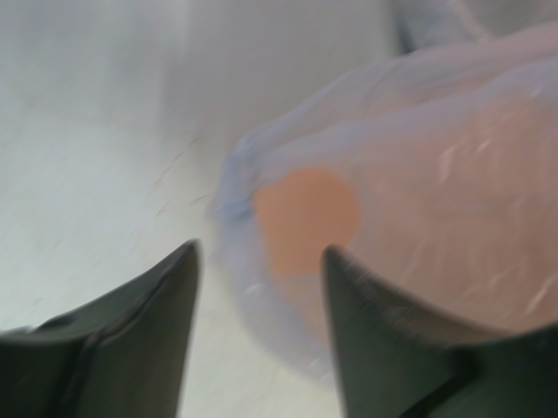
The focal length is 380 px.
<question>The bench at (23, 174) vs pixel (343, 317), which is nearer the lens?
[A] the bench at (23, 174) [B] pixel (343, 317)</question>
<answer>[B] pixel (343, 317)</answer>
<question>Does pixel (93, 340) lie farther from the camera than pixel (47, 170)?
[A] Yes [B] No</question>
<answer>[B] No</answer>
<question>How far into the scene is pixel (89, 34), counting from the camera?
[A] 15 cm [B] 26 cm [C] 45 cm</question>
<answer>[B] 26 cm</answer>
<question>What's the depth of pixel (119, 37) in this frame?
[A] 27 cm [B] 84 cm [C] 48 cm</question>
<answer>[A] 27 cm</answer>
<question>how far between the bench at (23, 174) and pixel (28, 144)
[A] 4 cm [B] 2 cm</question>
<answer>[B] 2 cm</answer>
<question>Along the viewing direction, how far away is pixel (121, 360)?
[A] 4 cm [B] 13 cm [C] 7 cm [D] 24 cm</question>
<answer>[C] 7 cm</answer>
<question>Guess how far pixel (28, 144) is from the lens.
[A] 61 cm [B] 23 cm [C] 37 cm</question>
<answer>[B] 23 cm</answer>
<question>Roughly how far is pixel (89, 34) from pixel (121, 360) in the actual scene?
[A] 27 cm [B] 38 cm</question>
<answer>[A] 27 cm</answer>
